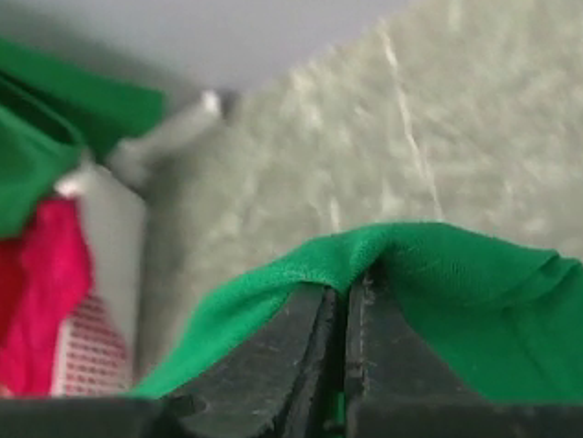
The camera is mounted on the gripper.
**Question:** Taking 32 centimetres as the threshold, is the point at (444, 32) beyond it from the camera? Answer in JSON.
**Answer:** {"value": true}

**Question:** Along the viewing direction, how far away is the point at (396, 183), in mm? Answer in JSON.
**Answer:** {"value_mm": 617}

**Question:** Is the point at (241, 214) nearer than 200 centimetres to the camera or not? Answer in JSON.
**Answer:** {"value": true}

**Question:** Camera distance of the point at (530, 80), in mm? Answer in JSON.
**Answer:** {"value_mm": 540}

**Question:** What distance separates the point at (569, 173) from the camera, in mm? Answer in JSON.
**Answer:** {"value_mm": 497}

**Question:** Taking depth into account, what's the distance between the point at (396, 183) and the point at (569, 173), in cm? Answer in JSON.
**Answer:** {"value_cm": 16.1}

